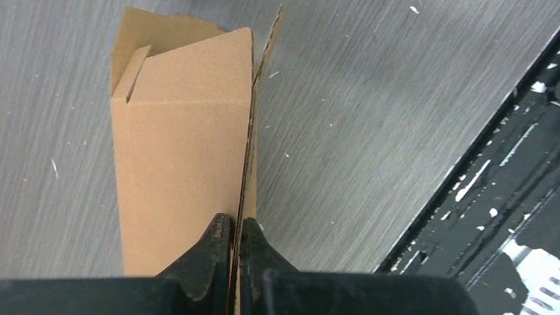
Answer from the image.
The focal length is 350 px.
left or right of the jaws: the cardboard at (181,63)
Answer in a sentence.
Answer: That's left.
How far ahead along the tool axis is the cardboard at (181,63) from the TCP? Tell me briefly.
Answer: About 77mm.
